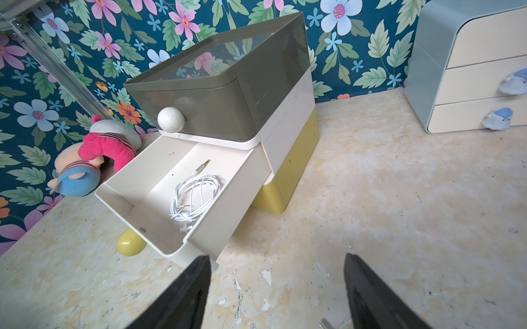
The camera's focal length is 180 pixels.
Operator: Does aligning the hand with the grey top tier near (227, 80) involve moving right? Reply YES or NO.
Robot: NO
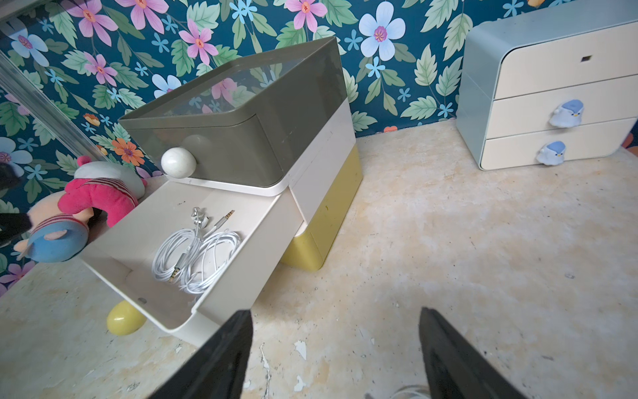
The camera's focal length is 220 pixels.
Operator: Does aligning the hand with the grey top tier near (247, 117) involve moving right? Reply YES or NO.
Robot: NO
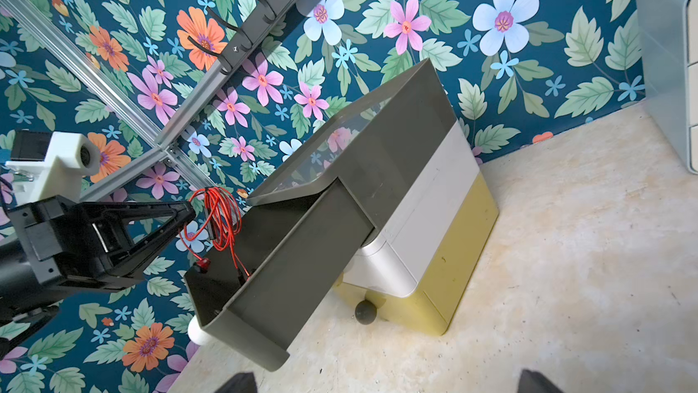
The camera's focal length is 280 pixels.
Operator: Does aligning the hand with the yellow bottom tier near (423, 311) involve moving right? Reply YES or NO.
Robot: YES
